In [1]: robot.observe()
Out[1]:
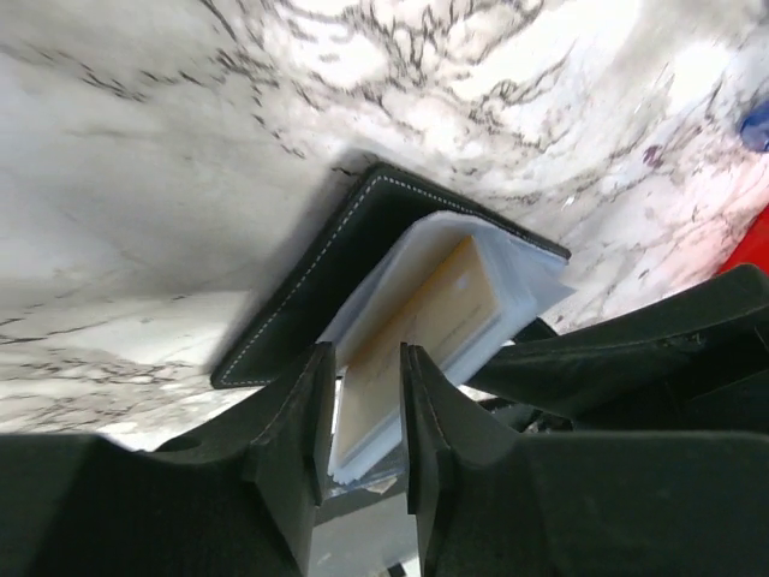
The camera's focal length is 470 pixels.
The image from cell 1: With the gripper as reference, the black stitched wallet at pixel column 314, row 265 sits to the left.
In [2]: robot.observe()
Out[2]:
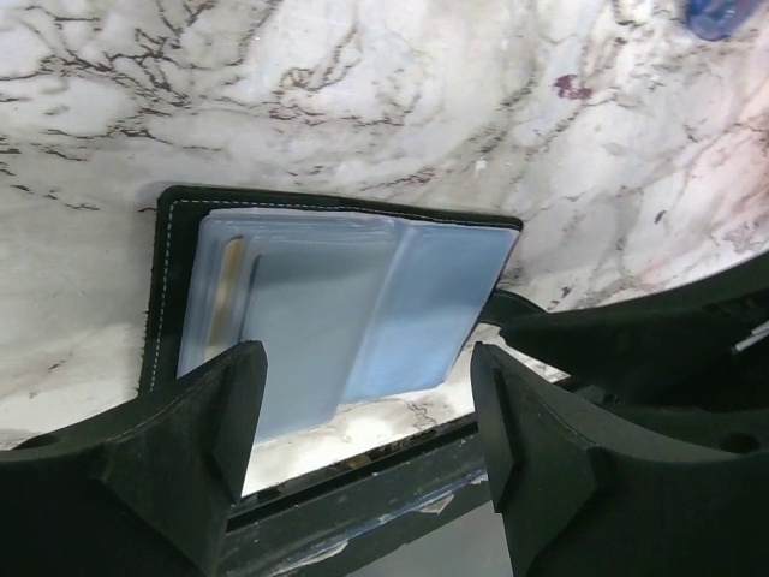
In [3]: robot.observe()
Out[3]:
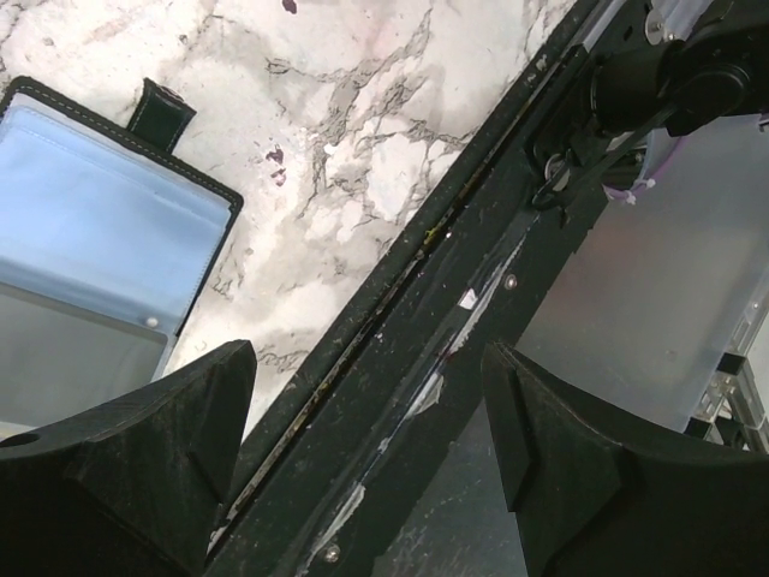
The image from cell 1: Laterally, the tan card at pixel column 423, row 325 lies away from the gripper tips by 0.019 m to the right.
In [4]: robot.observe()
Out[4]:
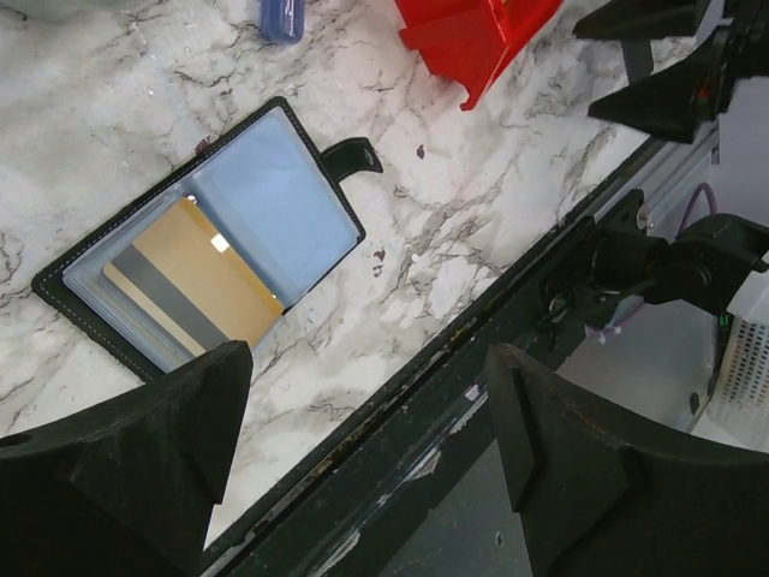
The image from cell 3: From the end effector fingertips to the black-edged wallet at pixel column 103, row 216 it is 0.146 m.
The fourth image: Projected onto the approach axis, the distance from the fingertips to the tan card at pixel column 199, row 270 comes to 0.082 m.
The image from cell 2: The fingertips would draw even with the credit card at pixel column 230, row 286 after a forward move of 0.013 m.
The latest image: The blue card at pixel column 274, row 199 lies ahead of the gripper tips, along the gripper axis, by 0.132 m.
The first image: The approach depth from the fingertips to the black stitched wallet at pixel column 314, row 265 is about 0.021 m.
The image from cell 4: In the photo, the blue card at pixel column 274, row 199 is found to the left of the gripper.
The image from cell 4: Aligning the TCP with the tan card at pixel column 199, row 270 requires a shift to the left.
